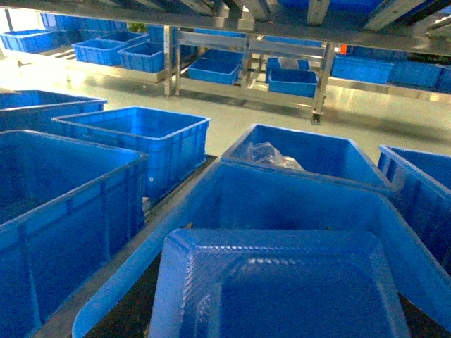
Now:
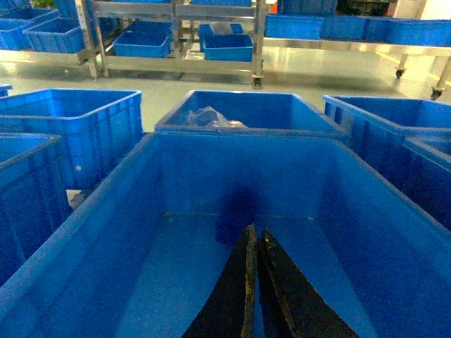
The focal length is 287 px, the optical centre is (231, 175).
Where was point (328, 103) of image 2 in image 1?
[383, 154]
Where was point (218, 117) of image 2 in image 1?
[274, 153]
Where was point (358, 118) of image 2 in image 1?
[410, 175]
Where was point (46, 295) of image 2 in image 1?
hidden
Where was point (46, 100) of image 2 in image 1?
[131, 115]
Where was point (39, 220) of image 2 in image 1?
[121, 219]
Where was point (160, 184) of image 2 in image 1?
[217, 206]
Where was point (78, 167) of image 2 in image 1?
[151, 179]
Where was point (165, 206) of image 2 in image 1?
[217, 226]
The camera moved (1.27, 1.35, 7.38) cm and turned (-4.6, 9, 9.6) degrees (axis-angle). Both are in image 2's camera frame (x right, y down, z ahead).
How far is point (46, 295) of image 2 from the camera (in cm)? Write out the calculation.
In image 1: hidden, so can't triangulate
Depth ≈ 18.7 cm
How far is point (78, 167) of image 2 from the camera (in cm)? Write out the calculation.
In image 1: (151, 179)
Lens distortion: small
Without the rotation = (151, 179) rotated by (4.6, -9, -9.6) degrees = (100, 174)
Disparity in x = 100 − 78 = 22 px
Pixels from centre = 100 − 231 = -131 px
Depth = (focal length × move right − pixels from centre × move ahead) ÷ disparity = (287 × 1.27 − (-131) × 7.38) ÷ 22 = (364.49 − (-966.78)) ÷ 22 = 1331.27 ÷ 22 = 60.5 cm
